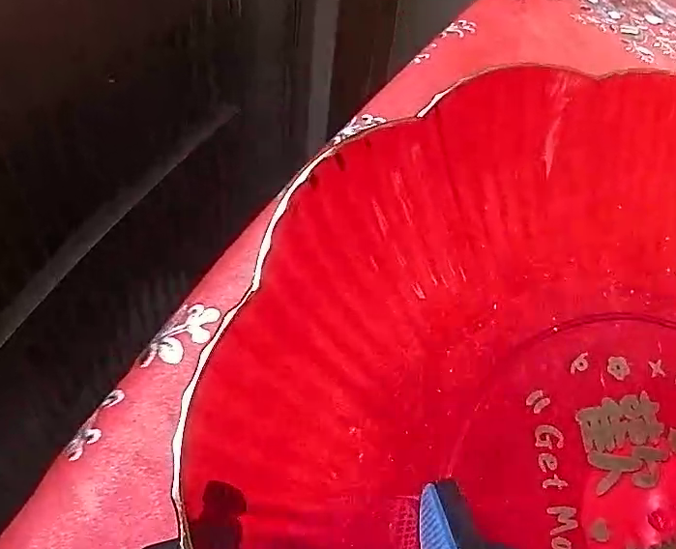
Q1. How far away from the viewer does the surface at column 277, row 458 sit? [centimetres] Return JSON.
A1. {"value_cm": 10.7}

Q2. Answer this for the image: the surface at column 588, row 429 closer to the camera than the surface at column 297, row 32? Return JSON.
A2. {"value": true}

Q3. In this image, which is closer: the surface at column 187, row 454 or the surface at column 368, row 292? Return JSON.
A3. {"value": "surface at column 187, row 454"}

Q4. The surface at column 203, row 415 is how far from the camera? [centimetres] Return JSON.
A4. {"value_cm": 9.5}

